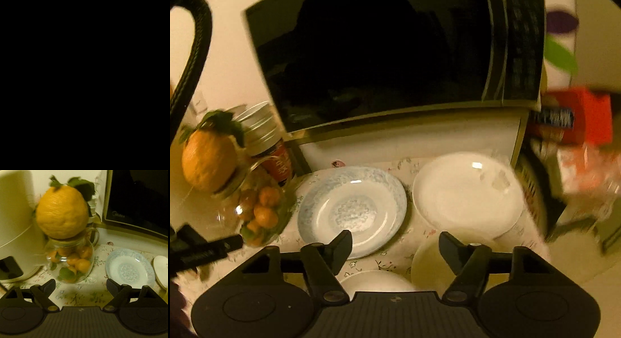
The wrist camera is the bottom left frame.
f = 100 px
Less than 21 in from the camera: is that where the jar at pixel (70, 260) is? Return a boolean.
true
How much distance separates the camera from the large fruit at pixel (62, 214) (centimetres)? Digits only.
13.0
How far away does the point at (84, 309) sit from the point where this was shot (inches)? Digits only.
2.2
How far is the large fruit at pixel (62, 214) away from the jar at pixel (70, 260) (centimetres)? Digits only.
13.2
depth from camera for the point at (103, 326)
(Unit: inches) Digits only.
1.6
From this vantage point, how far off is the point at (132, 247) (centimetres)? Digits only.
38.4
